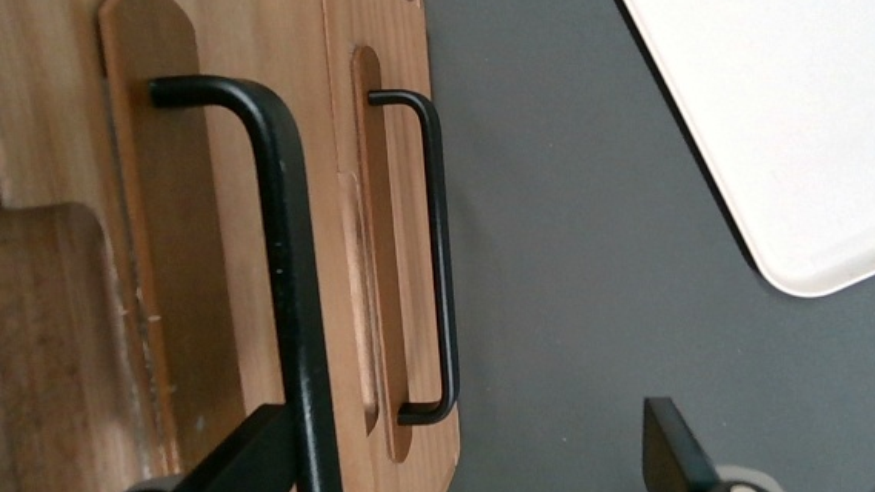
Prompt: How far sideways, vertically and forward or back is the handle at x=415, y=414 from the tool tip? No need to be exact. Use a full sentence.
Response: To touch the handle at x=415, y=414, the robot must shift its gripper 3 centimeters left, 7 centimeters down and 14 centimeters forward.

